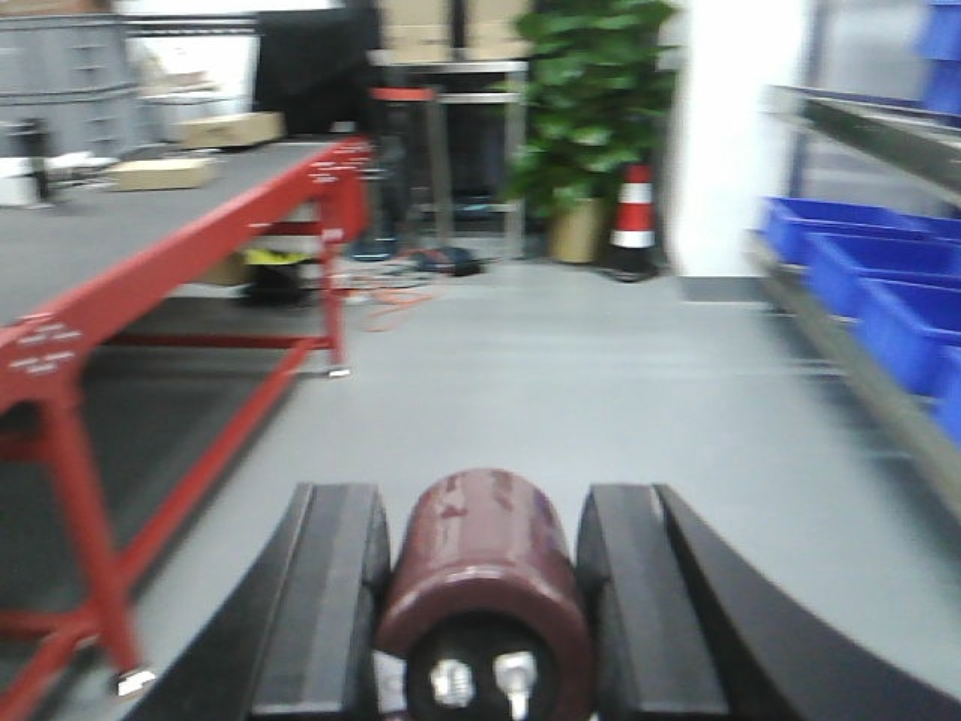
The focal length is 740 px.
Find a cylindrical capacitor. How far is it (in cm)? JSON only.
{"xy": [481, 580], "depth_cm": 8.9}
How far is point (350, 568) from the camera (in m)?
0.096
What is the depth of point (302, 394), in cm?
237.3
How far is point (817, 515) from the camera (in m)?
1.840
